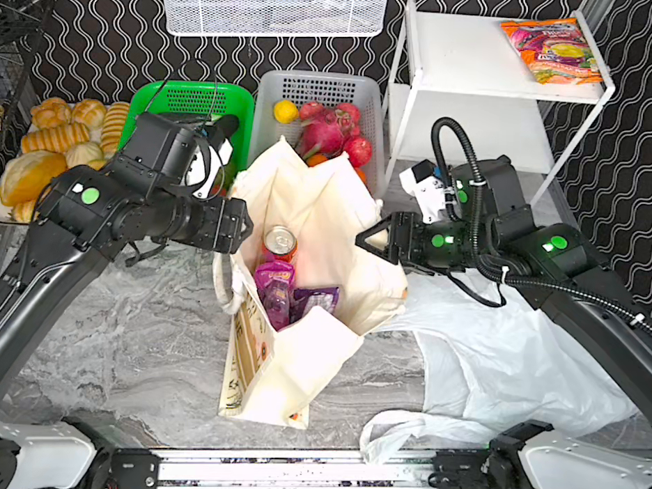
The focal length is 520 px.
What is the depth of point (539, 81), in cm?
79.0
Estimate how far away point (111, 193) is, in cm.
46.4
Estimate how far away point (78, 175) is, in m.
0.475
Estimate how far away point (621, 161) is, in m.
0.956
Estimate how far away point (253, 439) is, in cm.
80.4
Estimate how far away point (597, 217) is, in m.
1.031
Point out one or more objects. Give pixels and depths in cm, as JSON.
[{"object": "yellow lemon", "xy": [285, 111], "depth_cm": 117.6}, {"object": "orange candy bag", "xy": [554, 51], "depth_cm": 81.1}]
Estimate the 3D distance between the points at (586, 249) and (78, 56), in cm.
101.4
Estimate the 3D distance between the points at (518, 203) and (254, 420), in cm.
51.9
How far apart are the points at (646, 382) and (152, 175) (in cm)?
47.6
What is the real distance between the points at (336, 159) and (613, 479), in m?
0.482
